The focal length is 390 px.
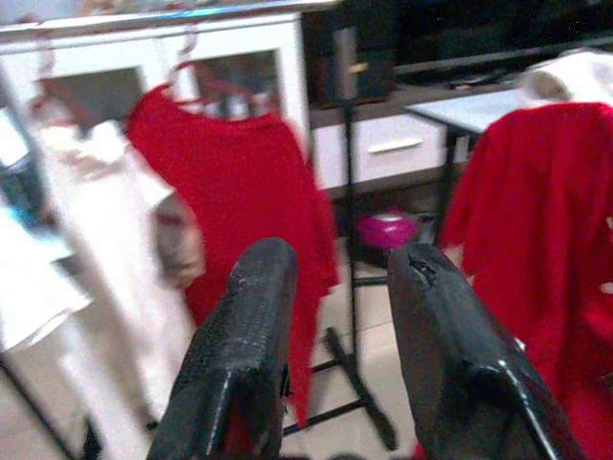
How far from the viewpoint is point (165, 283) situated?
66.0cm

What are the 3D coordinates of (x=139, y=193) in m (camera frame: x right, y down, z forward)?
(-0.251, -0.054, 0.570)

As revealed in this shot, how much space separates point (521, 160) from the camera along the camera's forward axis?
1.240ft

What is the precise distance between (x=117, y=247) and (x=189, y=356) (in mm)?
615

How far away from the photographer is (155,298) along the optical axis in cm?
66.9

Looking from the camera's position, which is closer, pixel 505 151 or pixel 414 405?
pixel 414 405

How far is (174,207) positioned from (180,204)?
16 millimetres

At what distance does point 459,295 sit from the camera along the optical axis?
7.0 centimetres

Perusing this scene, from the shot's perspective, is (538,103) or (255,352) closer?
(255,352)

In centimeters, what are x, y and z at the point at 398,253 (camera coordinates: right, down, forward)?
(2.1, 0.6, 9.4)

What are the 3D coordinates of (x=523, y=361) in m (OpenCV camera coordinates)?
(0.036, 0.022, 0.065)

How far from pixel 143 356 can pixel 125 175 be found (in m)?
0.34

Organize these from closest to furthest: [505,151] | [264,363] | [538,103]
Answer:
1. [264,363]
2. [505,151]
3. [538,103]

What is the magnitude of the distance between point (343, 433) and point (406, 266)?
0.99 m

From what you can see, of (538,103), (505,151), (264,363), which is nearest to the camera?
(264,363)

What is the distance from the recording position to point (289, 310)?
0.07m

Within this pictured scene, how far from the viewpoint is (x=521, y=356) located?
6.5cm

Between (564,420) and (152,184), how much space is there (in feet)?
1.89

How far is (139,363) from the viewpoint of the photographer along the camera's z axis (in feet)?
2.35

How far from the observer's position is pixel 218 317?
0.221 ft

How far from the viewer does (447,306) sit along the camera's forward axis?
0.07m

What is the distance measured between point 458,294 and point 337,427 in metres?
1.00

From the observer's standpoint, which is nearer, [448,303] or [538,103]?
[448,303]
